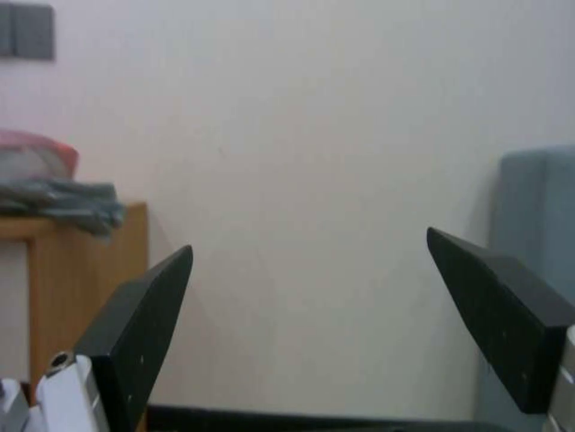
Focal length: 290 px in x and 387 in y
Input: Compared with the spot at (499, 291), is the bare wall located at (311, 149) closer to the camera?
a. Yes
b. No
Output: b.
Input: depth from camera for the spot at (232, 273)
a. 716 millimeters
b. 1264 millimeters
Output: a.
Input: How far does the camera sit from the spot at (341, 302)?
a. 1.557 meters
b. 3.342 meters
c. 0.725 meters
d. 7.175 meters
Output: c.
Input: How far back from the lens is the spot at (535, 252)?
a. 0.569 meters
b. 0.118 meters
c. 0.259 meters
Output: a.
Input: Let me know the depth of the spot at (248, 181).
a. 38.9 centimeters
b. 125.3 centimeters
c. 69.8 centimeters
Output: c.
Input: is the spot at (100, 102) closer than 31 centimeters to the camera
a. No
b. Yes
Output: a.
